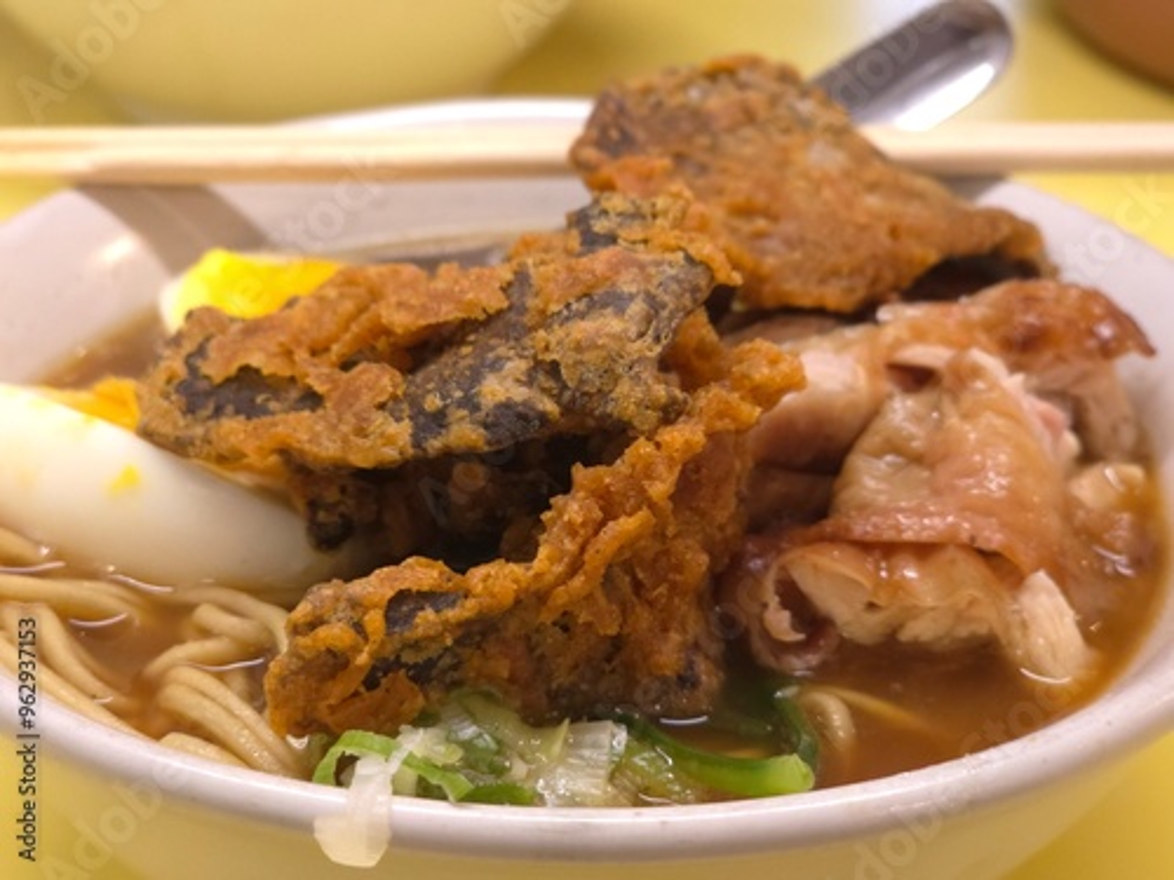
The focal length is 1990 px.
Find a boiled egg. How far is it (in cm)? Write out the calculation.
Position in the image: (243, 285)
Edges: (160, 299), (339, 266)
Apparent span = √((339 - 160)² + (299 - 266)²) = 182 px
True span ≈ 2.9 cm
Depth = focal length · true span / apparent span = 1990 · 2.9 / 182 = 31.7 cm
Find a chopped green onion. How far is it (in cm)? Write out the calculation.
Position in the image: (726, 766)
Edges: (621, 719), (808, 789)
Apparent span = √((808 - 621)² + (789 - 719)²) = 200 px
True span ≈ 2.4 cm
Depth = focal length · true span / apparent span = 1990 · 2.4 / 200 = 23.9 cm
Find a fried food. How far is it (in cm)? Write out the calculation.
Position in the image: (567, 590)
Edges: (280, 730), (797, 383)
Apparent span = √((797 - 280)² + (730 - 383)²) = 623 px
True span ≈ 7.5 cm
Depth = focal length · true span / apparent span = 1990 · 7.5 / 623 = 24.0 cm
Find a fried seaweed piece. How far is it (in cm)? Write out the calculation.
Position in the image: (444, 350)
Edges: (139, 425), (736, 280)
Apparent span = √((736 - 139)² + (425 - 280)²) = 614 px
True span ≈ 7.8 cm
Depth = focal length · true span / apparent span = 1990 · 7.8 / 614 = 25.3 cm
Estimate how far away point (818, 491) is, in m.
0.286
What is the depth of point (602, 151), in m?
0.316
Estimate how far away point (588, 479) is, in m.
0.239
